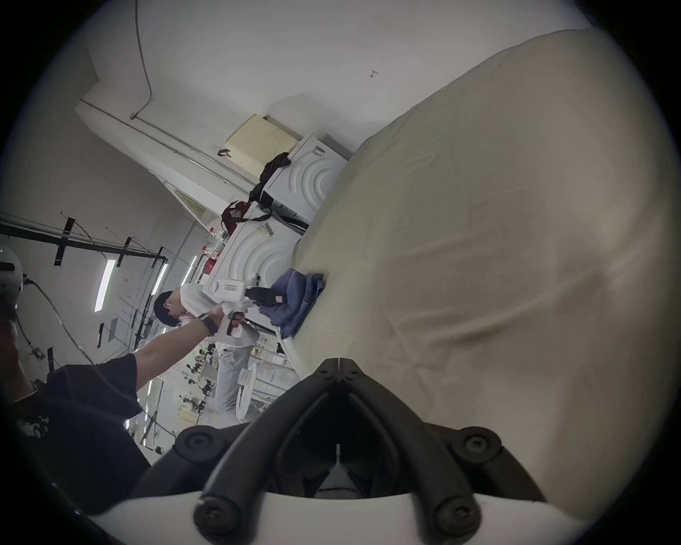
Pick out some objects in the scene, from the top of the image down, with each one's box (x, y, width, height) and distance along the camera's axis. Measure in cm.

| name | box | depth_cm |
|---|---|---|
| white washing machine | [264, 134, 83, 90] | 112.7 |
| black bag | [249, 152, 60, 78] | 120.9 |
| red bag | [221, 201, 50, 35] | 97.3 |
| white washing machine | [203, 203, 98, 127] | 103.7 |
| blue cloth | [259, 269, 66, 70] | 48.1 |

